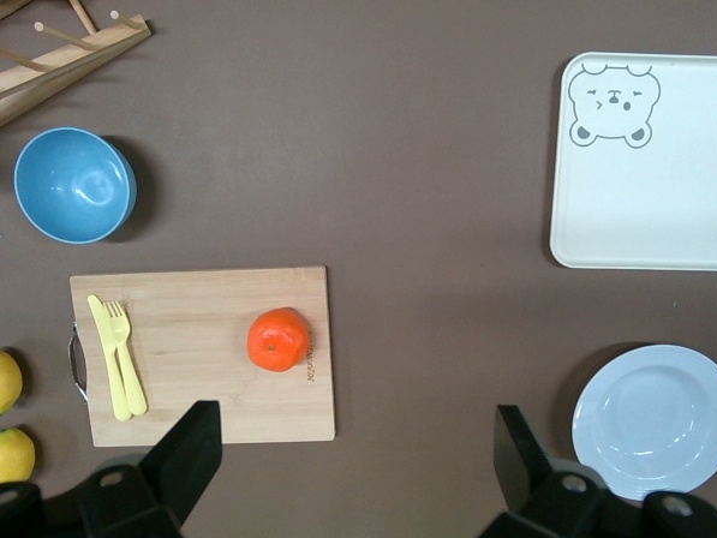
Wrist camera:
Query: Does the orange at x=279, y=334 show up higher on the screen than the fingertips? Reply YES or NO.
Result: YES
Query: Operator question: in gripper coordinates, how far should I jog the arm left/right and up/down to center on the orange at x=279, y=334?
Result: Left by 4.7 inches, down by 2.6 inches
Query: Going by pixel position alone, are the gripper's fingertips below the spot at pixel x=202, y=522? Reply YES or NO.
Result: NO
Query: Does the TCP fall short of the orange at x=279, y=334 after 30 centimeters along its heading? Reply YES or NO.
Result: YES
